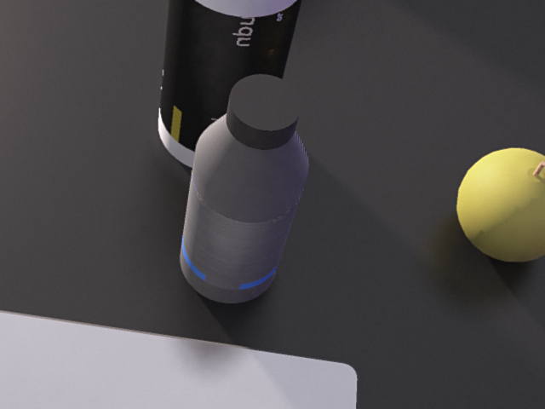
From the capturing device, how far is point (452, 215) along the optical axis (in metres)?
0.53

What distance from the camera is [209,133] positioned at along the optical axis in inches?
16.00

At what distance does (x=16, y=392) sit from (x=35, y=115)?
6.70 inches

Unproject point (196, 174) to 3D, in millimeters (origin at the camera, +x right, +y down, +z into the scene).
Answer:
(-34, -13, 410)

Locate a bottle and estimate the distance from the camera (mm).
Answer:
(244, 192), 396 mm

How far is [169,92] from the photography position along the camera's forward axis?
0.48m

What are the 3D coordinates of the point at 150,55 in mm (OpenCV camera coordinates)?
(-74, -90, 559)

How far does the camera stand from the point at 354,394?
0.44 meters

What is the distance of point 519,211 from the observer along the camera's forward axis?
0.47 meters

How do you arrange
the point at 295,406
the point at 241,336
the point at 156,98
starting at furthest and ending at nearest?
the point at 156,98 > the point at 241,336 > the point at 295,406

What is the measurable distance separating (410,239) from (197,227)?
13.8cm

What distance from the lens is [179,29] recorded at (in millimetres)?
443

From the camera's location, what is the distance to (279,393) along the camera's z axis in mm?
439

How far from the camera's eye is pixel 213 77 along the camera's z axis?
1.488 feet

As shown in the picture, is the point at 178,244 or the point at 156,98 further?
the point at 156,98

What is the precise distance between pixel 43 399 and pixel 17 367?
20 millimetres

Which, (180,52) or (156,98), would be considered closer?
(180,52)

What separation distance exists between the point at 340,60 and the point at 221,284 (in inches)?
7.54
